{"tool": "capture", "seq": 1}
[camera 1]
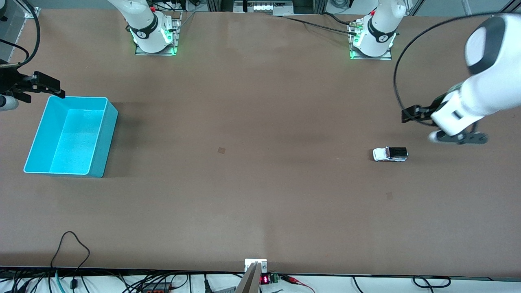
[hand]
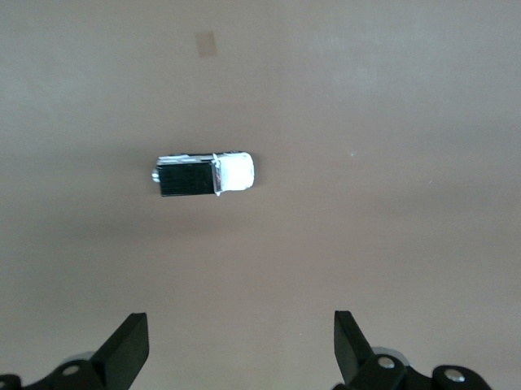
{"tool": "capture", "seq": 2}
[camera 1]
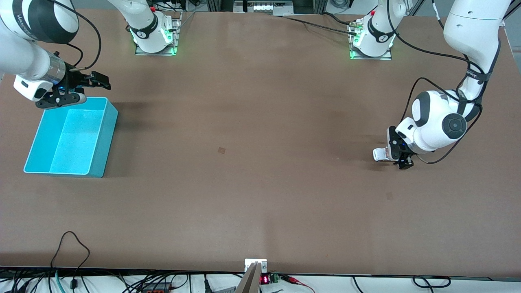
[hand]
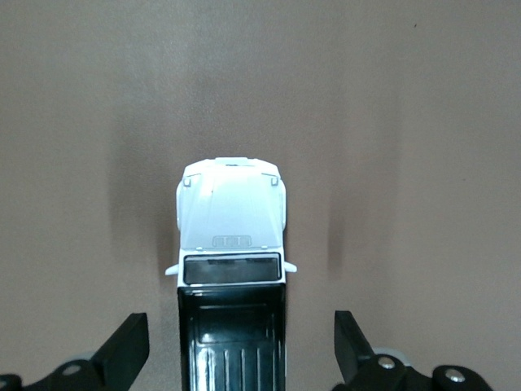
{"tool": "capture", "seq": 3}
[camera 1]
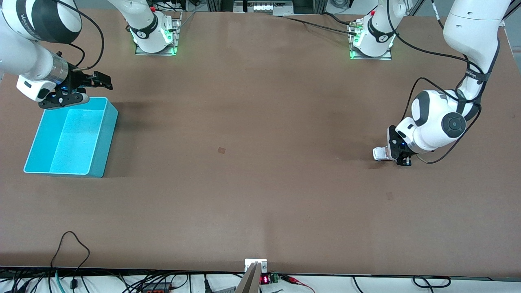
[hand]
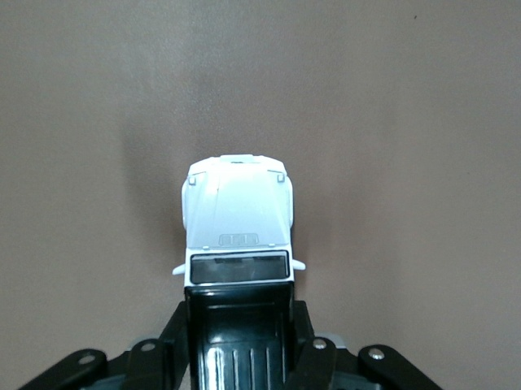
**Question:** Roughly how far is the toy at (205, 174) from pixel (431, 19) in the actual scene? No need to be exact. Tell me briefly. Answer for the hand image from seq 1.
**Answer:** I'd say 0.35 metres.

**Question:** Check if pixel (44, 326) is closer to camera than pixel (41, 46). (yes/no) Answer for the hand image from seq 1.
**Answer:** no

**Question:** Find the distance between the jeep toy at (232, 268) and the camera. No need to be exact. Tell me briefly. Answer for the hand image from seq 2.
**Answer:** 0.13 metres or so.

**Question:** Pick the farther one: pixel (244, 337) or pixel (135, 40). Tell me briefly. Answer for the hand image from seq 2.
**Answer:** Pixel (135, 40), by depth.

